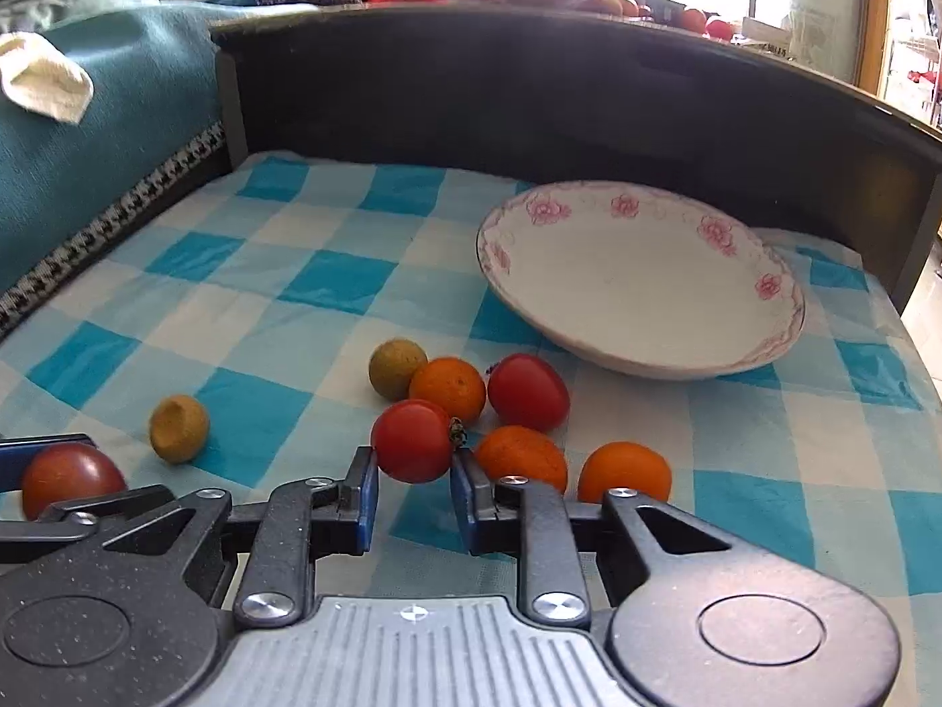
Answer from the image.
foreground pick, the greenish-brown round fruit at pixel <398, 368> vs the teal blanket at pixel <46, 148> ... the greenish-brown round fruit
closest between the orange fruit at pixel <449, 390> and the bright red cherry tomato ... the bright red cherry tomato
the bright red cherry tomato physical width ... 2.0 cm
